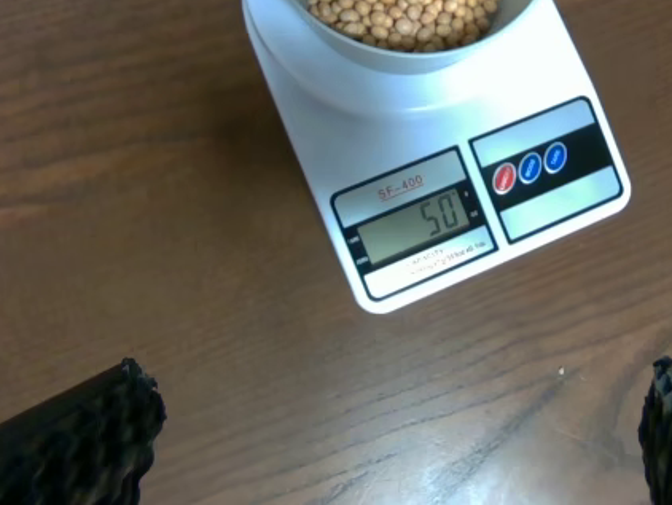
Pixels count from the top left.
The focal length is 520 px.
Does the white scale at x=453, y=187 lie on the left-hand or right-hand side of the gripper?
right

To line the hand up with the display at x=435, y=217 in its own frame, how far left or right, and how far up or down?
1.5 cm to the right, 3.8 cm down

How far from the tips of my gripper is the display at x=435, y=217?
16.0 cm

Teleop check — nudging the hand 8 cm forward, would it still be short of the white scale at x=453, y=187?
yes

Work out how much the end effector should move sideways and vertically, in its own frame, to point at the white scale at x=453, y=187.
2.3 cm to the right, 2.5 cm down

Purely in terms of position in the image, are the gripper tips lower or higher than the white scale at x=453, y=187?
lower

